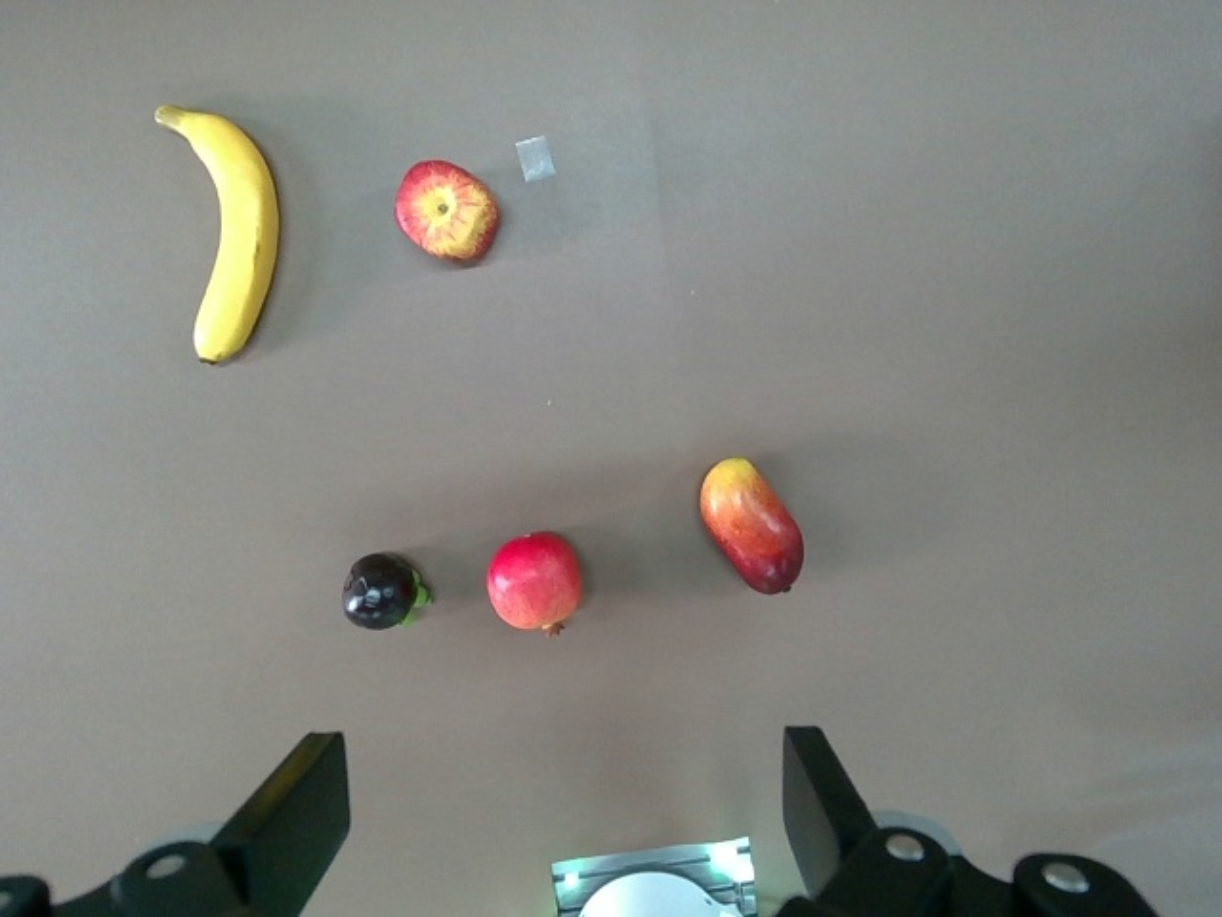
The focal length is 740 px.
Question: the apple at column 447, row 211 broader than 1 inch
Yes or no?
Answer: yes

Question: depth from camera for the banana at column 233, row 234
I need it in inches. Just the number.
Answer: 21.9

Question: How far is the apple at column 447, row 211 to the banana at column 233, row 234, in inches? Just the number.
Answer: 6.8

